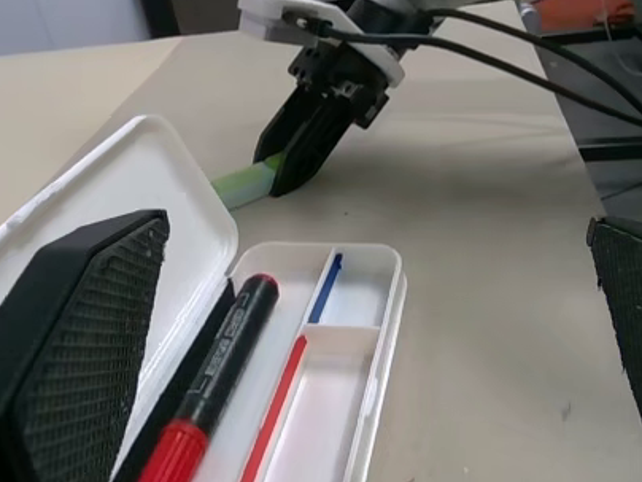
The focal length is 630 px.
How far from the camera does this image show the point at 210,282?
11.67 inches

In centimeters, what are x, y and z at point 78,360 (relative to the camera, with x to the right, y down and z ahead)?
(-2.7, 1.3, 7.1)

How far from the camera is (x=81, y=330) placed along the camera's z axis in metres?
0.07

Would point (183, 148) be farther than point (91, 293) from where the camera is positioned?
Yes

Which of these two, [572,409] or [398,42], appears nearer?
[572,409]

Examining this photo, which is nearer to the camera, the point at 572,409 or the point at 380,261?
the point at 572,409

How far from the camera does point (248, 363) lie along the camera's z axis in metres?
0.29

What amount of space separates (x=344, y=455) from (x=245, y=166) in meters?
0.26

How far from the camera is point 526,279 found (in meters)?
0.31

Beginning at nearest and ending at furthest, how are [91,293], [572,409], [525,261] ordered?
[91,293]
[572,409]
[525,261]

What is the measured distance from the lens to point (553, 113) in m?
0.46

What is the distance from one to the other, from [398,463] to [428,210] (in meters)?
0.17

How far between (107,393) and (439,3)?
356mm

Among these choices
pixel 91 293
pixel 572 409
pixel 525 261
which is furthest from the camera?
pixel 525 261

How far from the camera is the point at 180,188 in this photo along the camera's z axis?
288 millimetres

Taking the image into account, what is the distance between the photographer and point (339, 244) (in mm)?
341

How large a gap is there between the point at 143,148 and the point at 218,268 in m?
0.07

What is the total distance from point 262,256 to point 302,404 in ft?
0.32

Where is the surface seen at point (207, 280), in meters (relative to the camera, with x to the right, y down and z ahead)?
(-0.053, 0.018, 0.294)

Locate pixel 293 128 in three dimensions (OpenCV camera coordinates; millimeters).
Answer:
(-19, -75, 411)

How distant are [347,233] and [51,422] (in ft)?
1.00

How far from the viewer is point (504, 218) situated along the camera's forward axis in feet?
1.16

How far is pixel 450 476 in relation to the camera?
0.744ft
